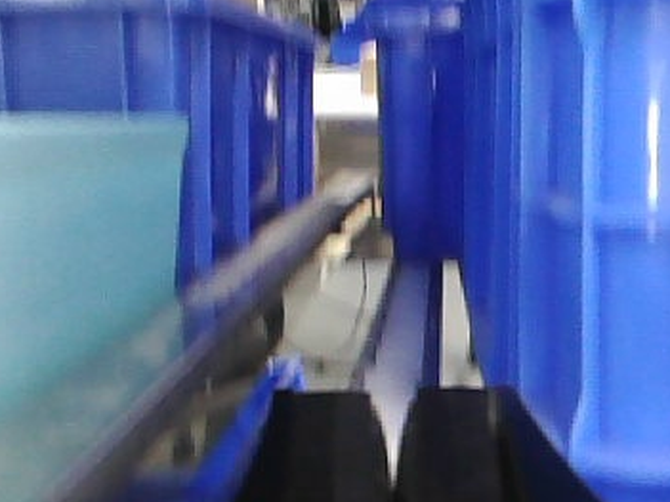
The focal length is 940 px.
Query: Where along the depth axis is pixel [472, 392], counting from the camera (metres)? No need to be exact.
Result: roughly 0.11 metres
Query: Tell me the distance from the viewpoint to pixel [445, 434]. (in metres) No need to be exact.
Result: roughly 0.10 metres
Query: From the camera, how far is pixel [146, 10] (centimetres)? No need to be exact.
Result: roughly 52 centimetres
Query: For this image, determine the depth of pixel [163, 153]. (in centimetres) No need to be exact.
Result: roughly 50 centimetres
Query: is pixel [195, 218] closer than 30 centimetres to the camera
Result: no
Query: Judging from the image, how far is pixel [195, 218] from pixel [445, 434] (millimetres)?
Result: roughly 443 millimetres
